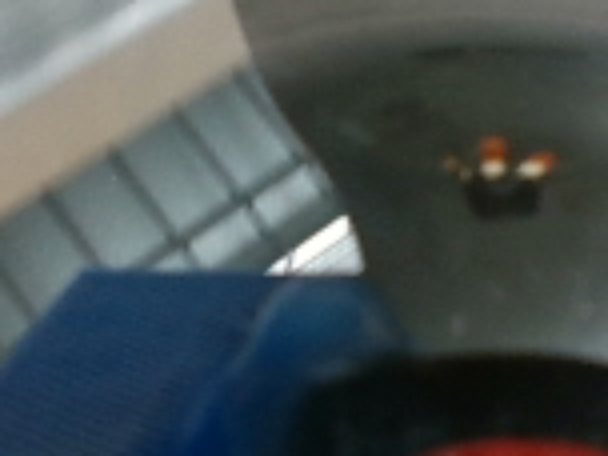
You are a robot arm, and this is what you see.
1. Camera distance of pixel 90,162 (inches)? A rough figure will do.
Maybe 8 inches.
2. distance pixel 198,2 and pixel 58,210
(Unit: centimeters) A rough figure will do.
12 centimeters
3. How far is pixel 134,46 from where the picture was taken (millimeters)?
The depth is 182 millimeters.
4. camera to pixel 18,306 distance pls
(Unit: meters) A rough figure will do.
Its depth is about 0.29 meters.
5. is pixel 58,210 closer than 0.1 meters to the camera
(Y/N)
N.
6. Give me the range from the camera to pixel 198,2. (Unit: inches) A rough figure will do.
Approximately 7 inches.
